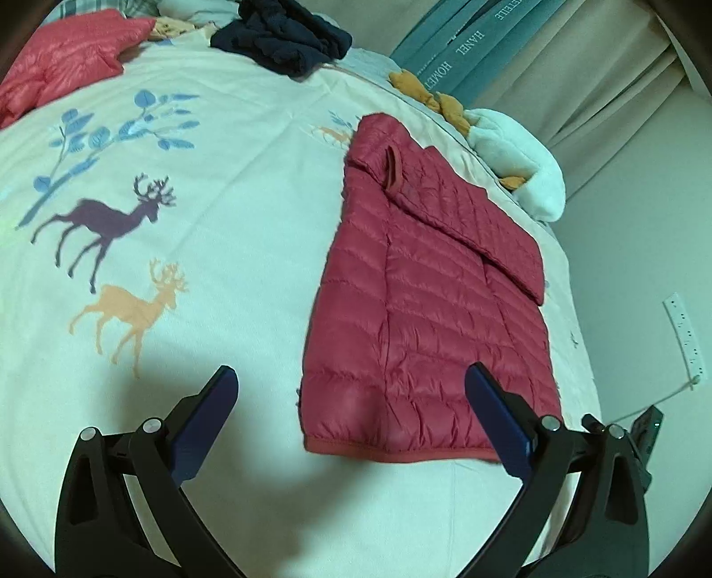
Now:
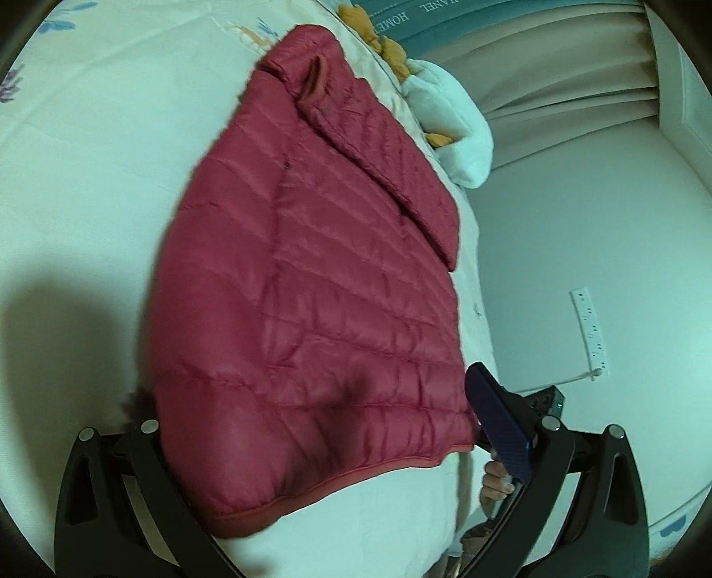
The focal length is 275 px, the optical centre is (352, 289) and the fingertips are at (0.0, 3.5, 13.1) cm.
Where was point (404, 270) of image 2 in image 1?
[487, 309]
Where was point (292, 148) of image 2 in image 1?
[390, 229]
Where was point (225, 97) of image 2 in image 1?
[333, 196]
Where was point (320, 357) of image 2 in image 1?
[421, 368]
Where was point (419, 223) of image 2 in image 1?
[501, 268]
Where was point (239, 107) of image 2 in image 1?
[344, 203]
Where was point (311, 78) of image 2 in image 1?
[390, 167]
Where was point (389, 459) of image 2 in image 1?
[472, 446]
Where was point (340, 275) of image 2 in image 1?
[434, 315]
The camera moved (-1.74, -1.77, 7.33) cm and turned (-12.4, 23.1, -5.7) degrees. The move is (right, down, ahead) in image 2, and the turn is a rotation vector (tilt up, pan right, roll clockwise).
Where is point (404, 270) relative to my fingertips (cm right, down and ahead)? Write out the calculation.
Match in image 1: (487, 309)
Lens distortion: too large to triangulate
Depth by eye ≈ 23.2 cm
Right of the camera = (x - centre x) · depth / focal length = (404 - 352) · 23.2 / 275 = 4.4 cm
Down from the camera = (y - centre y) · depth / focal length = (270 - 289) · 23.2 / 275 = -1.6 cm
Offset = (right, down, depth) - fingertips = (4.4, -1.6, 23.2) - (0.0, 3.5, 13.1) = (4.4, -5.1, 10.1) cm
Between the fingers? no
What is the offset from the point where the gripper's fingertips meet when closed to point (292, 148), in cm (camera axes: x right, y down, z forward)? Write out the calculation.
Match in image 1: (390, 229)
Lens distortion: too large to triangulate
Depth by eye ≈ 17.5 cm
Right of the camera ≈ -4.3 cm
Down from the camera ≈ -10.1 cm
Offset = (right, down, depth) - fingertips = (-4.3, -10.1, 17.5) - (0.0, 3.5, 13.1) = (-4.3, -13.6, 4.4) cm
Between the fingers? no
